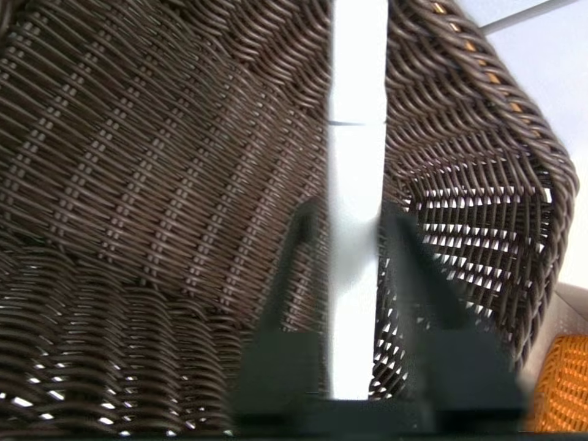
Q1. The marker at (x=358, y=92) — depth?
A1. 11.0 cm

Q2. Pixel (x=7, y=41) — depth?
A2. 16.3 cm

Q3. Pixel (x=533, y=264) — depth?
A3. 20.1 cm

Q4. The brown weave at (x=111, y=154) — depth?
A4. 18.4 cm

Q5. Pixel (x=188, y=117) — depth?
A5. 20.0 cm

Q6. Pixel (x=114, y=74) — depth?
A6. 18.3 cm

